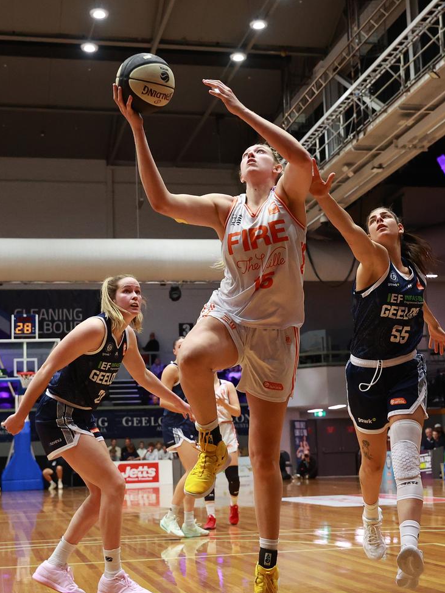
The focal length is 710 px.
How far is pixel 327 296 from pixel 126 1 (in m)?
13.2

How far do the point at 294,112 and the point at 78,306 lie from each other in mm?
9155

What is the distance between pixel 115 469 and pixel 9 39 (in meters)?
13.4

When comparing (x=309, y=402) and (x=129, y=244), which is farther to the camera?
(x=309, y=402)

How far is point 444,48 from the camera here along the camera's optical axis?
10459mm

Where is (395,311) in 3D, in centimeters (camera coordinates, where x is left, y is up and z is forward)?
(-102, -9, 421)

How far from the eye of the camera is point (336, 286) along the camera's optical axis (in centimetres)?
2319

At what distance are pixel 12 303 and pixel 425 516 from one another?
16245 millimetres

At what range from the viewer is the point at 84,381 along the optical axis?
4430mm

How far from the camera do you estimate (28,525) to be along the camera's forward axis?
9217 mm

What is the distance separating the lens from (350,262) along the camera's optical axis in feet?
63.3

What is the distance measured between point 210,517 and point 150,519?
2.14 m

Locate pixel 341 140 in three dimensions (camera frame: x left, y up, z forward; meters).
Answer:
(-2.39, 3.13, 14.38)

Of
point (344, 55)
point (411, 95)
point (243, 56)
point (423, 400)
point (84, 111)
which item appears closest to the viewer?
point (423, 400)

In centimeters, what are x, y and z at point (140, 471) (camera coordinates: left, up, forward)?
(212, -452, 1838)

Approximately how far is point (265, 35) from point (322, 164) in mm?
3299

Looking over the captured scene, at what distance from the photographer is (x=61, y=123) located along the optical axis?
21.4 metres

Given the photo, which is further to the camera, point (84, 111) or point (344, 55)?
point (84, 111)

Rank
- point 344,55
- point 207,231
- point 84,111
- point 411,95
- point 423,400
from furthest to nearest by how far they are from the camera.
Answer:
point 207,231 → point 84,111 → point 344,55 → point 411,95 → point 423,400

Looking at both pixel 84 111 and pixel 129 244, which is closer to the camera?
pixel 129 244

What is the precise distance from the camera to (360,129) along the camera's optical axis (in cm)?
1299

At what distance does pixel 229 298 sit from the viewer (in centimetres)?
339

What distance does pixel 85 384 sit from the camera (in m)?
4.43
